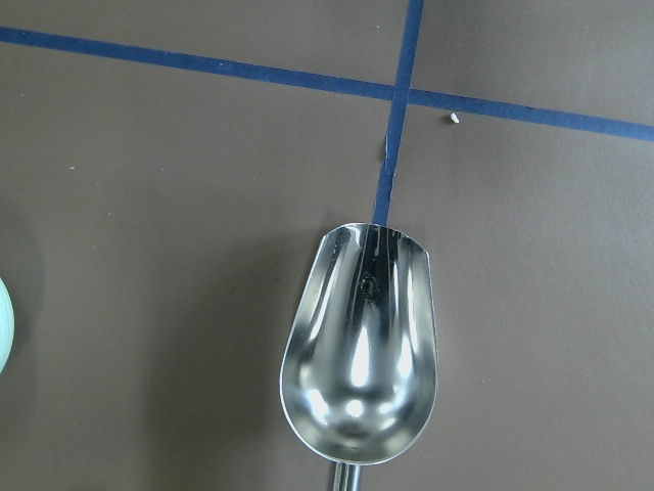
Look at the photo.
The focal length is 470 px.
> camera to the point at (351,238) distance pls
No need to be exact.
31 centimetres.
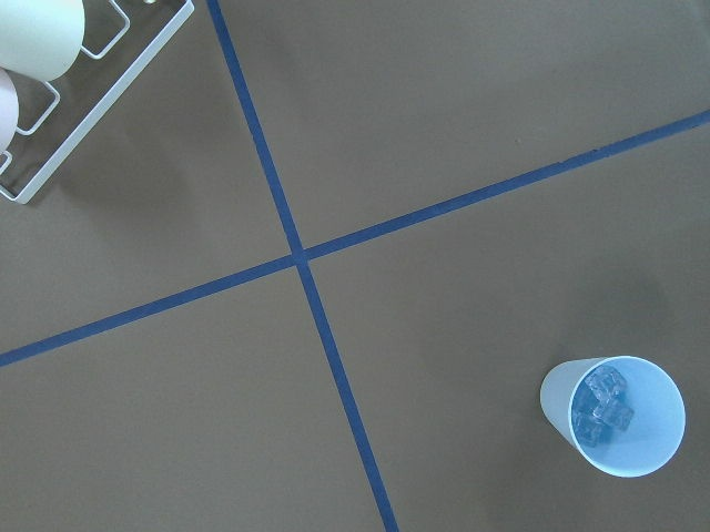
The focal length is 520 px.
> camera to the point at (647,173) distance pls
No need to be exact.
43 centimetres.
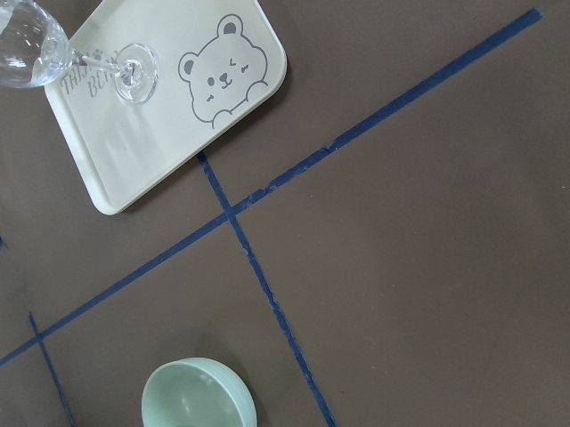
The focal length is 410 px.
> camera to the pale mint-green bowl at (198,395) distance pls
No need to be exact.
47 centimetres.
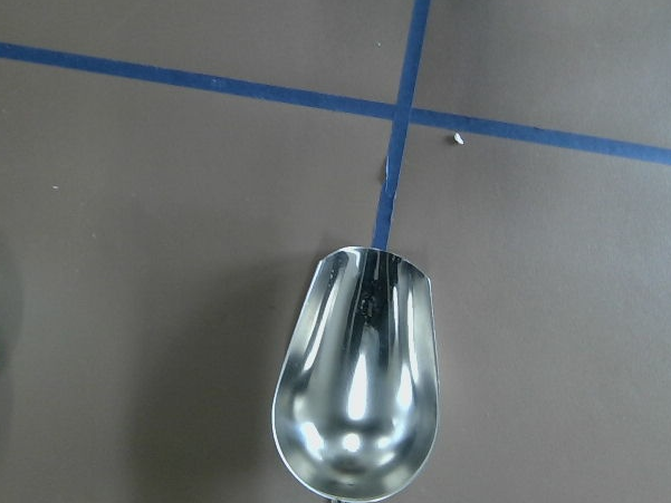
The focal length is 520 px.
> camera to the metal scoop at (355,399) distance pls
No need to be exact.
31 centimetres.
